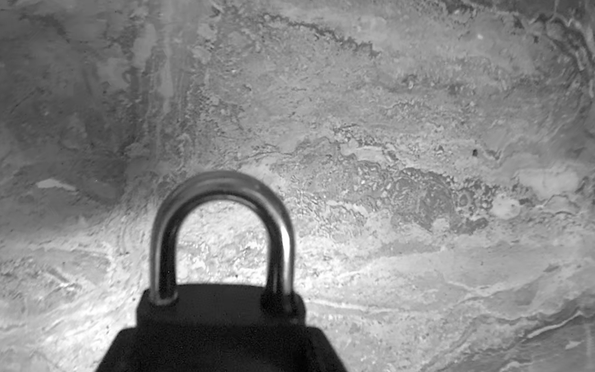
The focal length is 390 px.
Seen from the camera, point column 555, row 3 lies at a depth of 219mm.
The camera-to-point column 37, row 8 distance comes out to 128mm.
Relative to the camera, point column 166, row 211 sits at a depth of 81mm.
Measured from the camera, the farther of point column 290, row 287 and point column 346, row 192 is point column 346, row 192.
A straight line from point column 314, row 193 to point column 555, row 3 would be 157mm long.
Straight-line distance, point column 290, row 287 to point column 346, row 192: 105mm.
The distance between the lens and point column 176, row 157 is 158mm.
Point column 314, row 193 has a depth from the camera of 185mm.
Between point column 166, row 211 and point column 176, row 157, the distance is 83mm.
